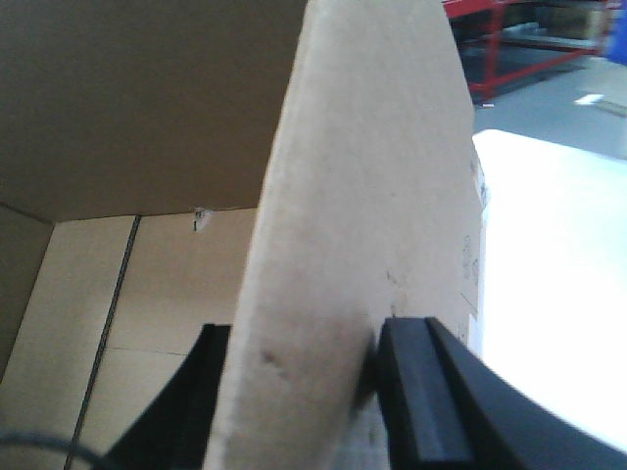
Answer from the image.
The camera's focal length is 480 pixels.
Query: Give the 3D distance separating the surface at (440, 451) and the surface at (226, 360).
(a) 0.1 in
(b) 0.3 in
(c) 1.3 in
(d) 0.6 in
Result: (c)
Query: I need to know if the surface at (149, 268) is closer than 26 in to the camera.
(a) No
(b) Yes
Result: (b)
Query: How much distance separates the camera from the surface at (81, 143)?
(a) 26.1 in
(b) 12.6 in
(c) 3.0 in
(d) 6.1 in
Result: (b)
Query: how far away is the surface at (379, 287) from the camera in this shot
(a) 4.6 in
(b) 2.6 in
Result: (a)
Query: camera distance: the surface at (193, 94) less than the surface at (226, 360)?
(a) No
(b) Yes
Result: (a)
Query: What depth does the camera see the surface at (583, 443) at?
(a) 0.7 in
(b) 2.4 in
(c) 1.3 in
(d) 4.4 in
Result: (b)
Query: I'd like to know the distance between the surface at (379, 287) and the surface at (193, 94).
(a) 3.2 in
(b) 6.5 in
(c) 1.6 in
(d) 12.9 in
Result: (b)
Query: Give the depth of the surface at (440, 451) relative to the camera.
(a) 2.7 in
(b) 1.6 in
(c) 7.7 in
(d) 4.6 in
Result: (a)
